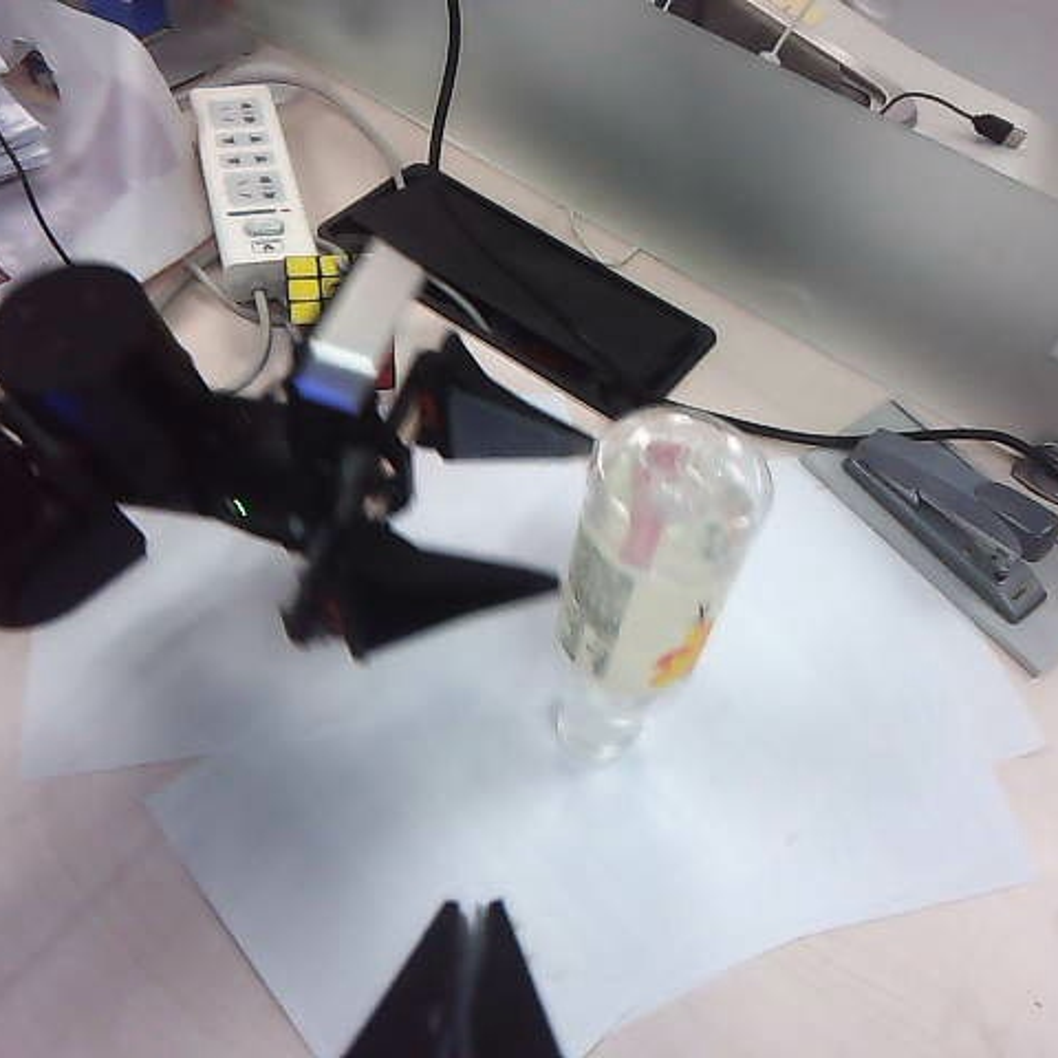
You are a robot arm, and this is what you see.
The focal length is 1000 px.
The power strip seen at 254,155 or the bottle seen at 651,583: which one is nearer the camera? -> The bottle is closest.
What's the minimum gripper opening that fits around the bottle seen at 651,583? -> It measures about 5.9 cm.
